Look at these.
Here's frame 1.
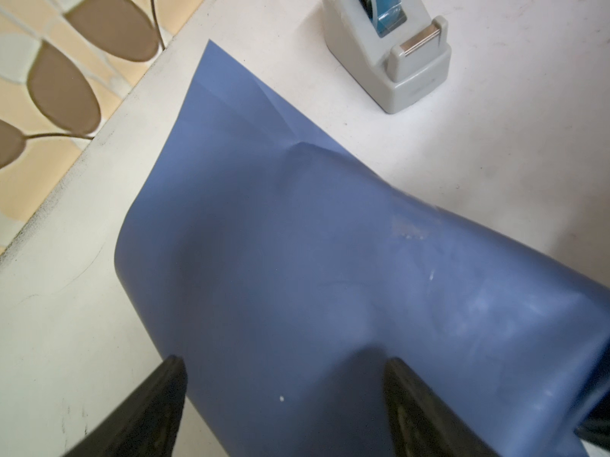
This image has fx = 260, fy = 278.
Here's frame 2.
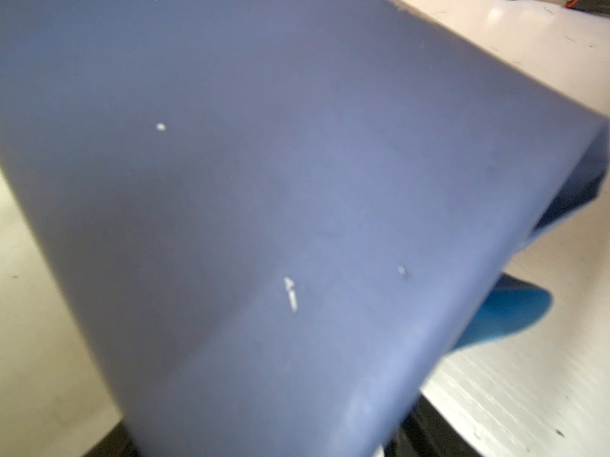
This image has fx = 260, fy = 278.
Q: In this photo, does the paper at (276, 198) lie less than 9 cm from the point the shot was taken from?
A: yes
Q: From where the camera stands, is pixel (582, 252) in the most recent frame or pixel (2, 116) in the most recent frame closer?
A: pixel (2, 116) in the most recent frame
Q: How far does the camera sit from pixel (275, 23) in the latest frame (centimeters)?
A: 8.2
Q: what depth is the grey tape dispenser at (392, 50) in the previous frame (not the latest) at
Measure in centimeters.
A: 17.7
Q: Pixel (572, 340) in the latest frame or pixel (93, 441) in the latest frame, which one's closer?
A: pixel (93, 441) in the latest frame
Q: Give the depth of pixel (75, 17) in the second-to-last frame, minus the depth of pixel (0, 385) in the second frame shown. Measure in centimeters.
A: 18.3
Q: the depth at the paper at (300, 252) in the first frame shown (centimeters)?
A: 11.7
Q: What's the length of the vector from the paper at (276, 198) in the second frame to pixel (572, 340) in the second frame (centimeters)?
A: 16.4
